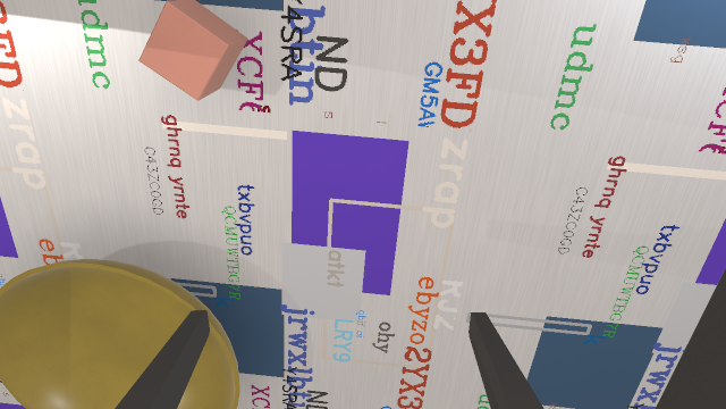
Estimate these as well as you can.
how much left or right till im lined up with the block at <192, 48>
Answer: left by 6.8cm
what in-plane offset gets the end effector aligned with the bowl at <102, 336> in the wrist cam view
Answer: left by 17.4cm / down by 11.0cm
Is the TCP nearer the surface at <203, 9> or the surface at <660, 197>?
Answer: the surface at <203, 9>
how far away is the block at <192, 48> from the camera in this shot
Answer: approx. 20.3cm
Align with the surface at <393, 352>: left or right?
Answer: right
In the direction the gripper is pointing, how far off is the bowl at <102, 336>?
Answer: approx. 12.3cm
